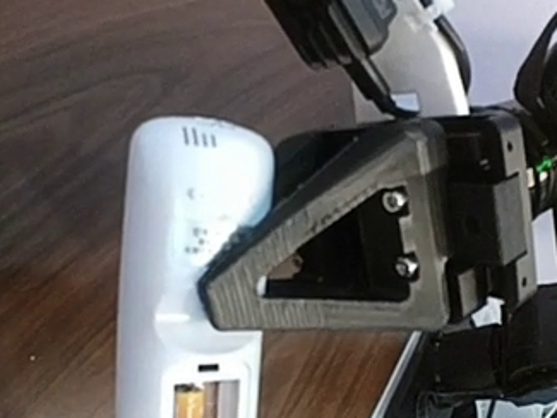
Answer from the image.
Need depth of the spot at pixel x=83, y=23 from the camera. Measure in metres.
Looks like 0.310 m.
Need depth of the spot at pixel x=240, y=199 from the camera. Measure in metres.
Looks like 0.160 m.
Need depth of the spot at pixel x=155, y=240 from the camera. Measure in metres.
Looks like 0.150 m.
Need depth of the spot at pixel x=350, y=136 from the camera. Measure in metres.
Looks like 0.196 m.
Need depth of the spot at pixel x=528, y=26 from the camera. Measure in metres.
Looks like 0.513 m.
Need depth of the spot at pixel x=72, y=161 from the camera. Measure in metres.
Looks like 0.279 m.
